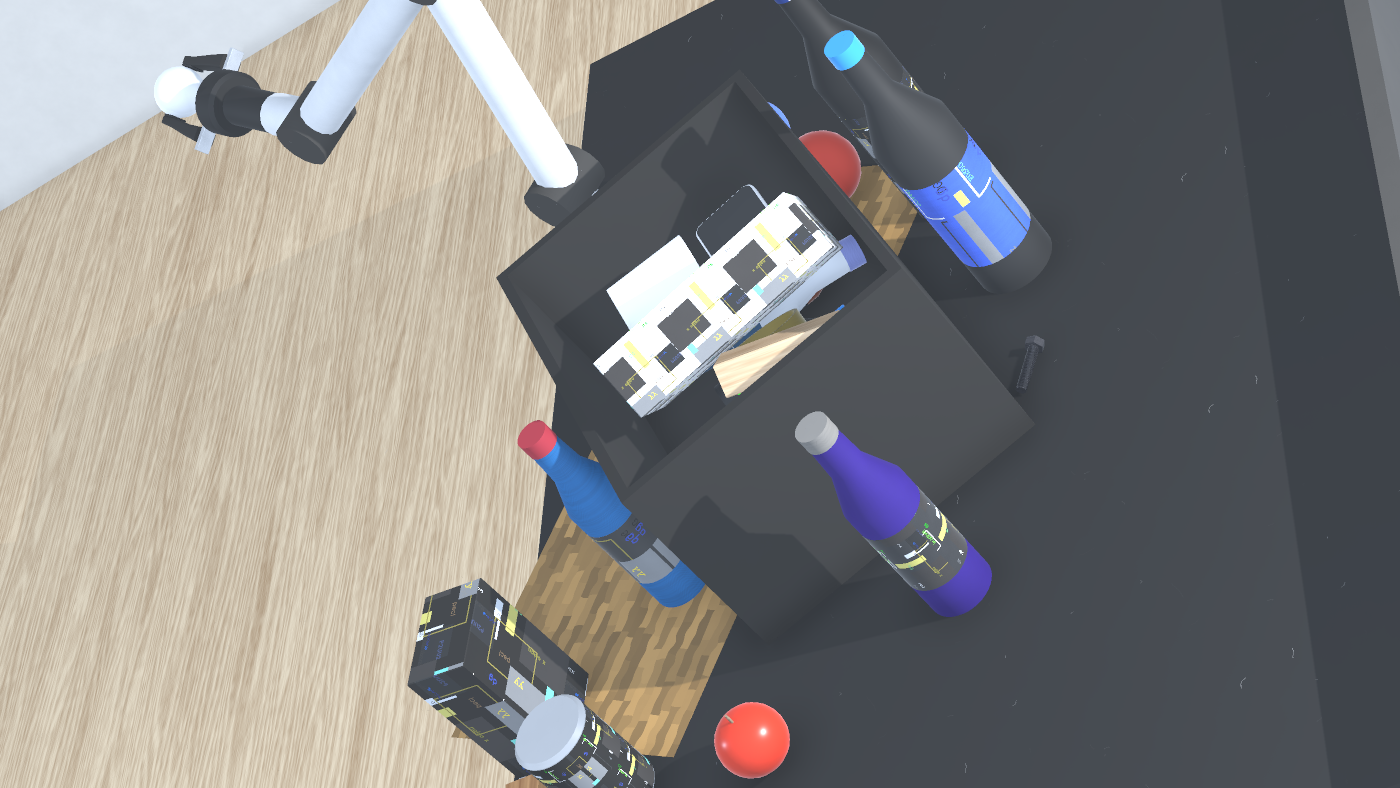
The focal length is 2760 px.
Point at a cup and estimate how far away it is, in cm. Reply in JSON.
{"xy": [652, 281], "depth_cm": 251.1}
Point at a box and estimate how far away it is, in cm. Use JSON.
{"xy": [488, 667], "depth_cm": 239.3}
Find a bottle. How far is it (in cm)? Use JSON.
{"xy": [945, 174], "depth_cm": 240.3}
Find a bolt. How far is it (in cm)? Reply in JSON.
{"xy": [1029, 361], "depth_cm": 241.1}
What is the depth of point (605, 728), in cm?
234.2
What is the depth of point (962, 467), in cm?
237.2
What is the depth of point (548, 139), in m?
2.709
